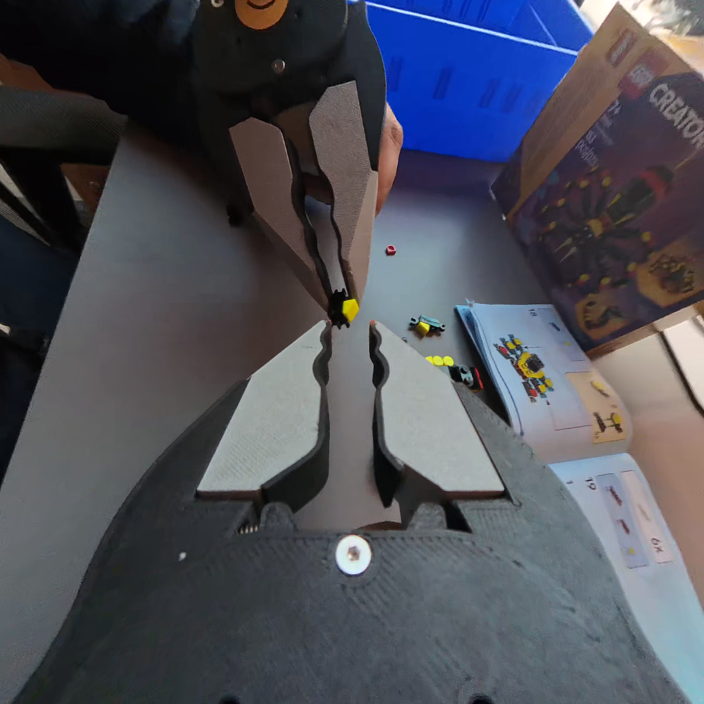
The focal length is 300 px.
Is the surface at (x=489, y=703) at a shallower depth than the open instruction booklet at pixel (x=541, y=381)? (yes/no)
Yes
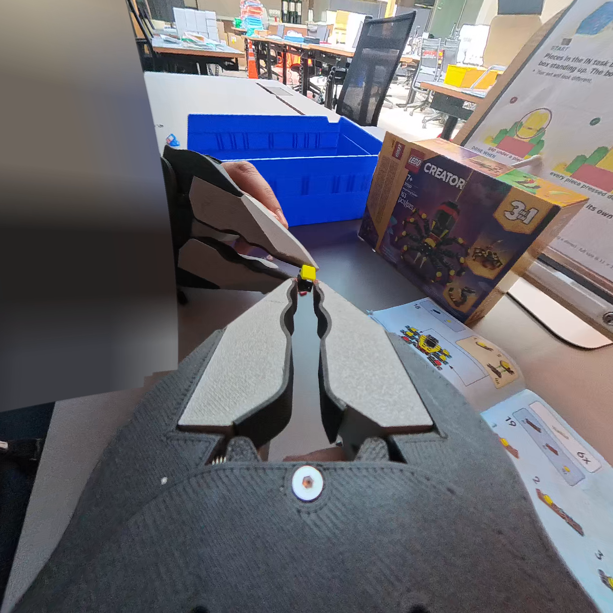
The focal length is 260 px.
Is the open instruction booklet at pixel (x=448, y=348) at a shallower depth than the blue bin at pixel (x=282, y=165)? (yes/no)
Yes
